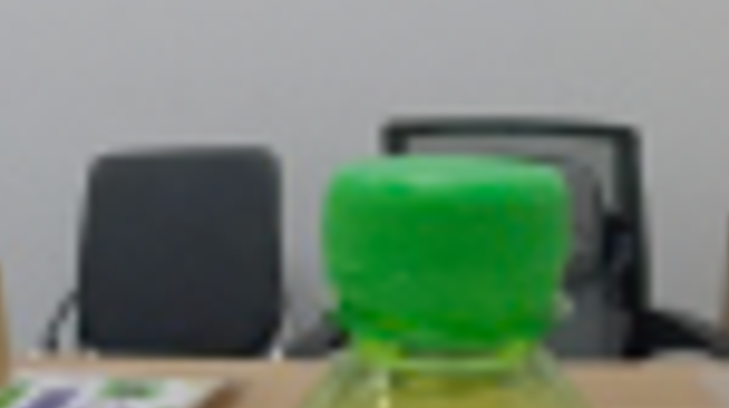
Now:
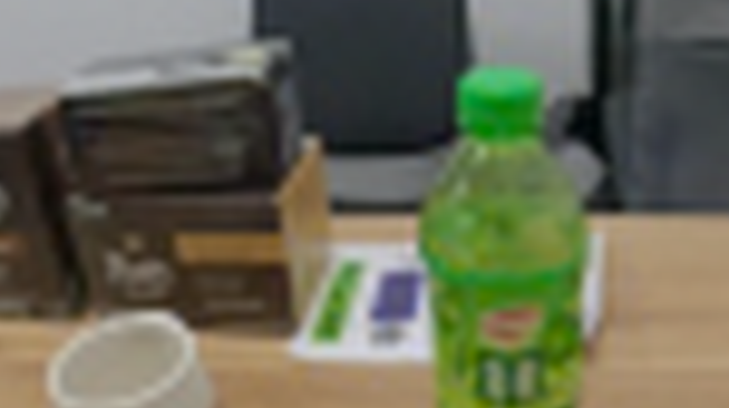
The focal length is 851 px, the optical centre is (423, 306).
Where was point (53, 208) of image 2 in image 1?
out of view
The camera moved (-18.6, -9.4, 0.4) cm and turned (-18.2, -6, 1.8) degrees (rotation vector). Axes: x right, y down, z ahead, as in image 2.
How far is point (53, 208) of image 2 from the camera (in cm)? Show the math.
Match in image 1: out of view, so can't triangulate
Estimated depth ~ 52.6 cm
